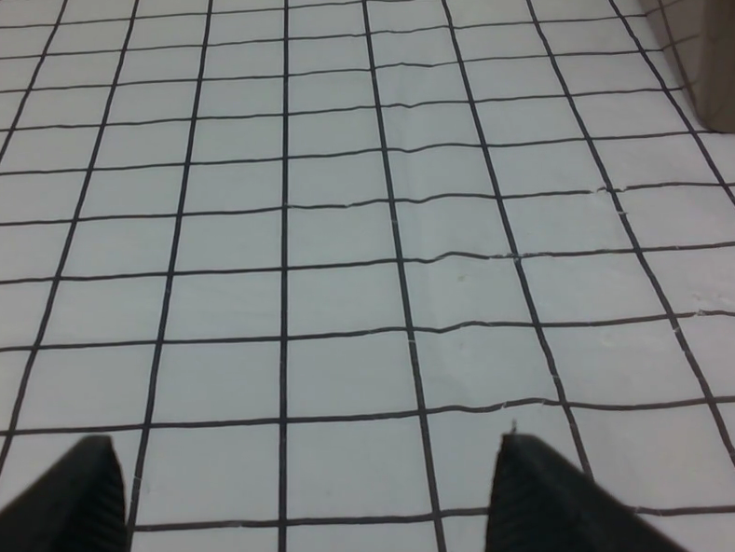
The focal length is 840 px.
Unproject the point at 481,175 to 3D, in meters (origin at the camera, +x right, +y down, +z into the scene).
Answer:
(0.052, -0.046, 0.393)

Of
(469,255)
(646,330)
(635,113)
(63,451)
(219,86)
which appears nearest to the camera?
(63,451)

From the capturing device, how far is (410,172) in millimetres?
396

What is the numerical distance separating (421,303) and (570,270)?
0.062 m

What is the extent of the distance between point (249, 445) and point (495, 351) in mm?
97

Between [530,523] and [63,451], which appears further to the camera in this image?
[63,451]

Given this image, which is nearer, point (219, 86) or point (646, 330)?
point (646, 330)

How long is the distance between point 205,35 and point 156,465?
12.13 inches

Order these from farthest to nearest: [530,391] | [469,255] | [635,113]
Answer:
[635,113] → [469,255] → [530,391]

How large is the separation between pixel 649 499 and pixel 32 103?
36.2cm

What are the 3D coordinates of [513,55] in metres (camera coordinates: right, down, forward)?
(0.079, -0.121, 0.473)

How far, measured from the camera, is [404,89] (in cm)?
45.1

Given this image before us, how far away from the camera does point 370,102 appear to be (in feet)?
1.452

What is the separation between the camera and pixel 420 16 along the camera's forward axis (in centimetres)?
51.2

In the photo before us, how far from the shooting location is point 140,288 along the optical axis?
0.339 m

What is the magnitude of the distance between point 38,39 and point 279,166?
0.209 m

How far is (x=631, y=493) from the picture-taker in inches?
10.61

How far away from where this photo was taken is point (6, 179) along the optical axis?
39.6 cm

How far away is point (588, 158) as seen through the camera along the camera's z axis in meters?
0.402

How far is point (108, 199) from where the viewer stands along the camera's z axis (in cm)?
38.4

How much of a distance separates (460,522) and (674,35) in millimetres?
294

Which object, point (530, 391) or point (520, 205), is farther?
point (520, 205)

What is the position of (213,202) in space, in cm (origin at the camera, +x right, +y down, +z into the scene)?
(-7.0, -3.4, 38.1)
